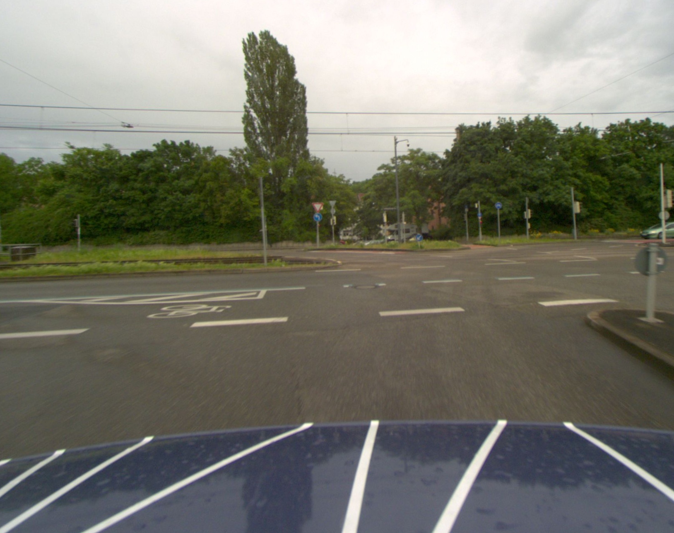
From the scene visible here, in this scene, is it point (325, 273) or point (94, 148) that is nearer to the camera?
point (325, 273)

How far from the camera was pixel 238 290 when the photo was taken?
1012 centimetres

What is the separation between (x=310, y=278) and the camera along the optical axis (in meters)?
12.1

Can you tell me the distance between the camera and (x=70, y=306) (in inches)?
354

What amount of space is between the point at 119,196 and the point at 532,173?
39.0 m

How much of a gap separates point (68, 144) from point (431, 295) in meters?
41.1

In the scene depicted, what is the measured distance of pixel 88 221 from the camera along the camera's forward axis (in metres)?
35.7

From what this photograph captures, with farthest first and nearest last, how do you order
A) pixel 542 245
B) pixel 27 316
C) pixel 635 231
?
1. pixel 635 231
2. pixel 542 245
3. pixel 27 316

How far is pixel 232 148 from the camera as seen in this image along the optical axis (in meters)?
37.3

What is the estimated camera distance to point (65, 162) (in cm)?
3756

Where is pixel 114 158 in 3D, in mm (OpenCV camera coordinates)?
(-20356, -10133, 36572)

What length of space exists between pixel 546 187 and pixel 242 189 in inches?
1181

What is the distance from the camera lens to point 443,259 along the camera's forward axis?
1754 centimetres

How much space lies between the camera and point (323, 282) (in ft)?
36.6

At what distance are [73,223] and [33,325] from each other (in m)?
33.8

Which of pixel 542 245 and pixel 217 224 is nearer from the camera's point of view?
pixel 542 245

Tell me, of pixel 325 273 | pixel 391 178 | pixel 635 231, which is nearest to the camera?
pixel 325 273

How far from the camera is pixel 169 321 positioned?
720 centimetres

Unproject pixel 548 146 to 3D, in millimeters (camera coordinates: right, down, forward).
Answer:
(22050, -12362, 36062)

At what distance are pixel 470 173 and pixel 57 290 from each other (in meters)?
35.7

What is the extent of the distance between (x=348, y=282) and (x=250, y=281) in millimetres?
3083

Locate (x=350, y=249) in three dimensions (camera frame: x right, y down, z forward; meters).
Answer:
(1.04, -1.15, 25.04)

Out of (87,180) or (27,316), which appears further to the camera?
(87,180)
